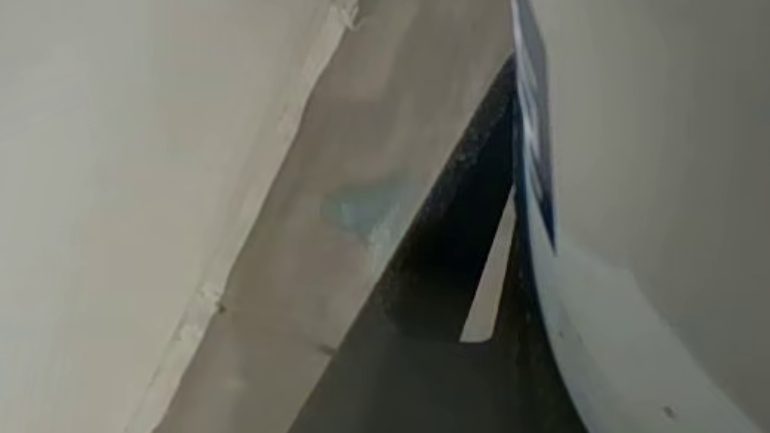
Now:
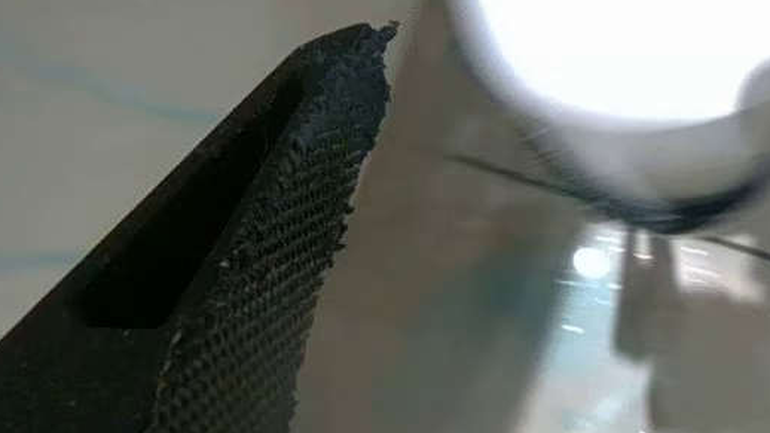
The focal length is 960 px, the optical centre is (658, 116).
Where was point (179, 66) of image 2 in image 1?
out of view
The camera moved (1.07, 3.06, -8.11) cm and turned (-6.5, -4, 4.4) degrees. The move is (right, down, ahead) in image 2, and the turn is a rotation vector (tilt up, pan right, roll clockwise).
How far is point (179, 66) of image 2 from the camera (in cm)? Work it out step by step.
In image 1: out of view, so can't triangulate
Estimated depth ≈ 25.9 cm
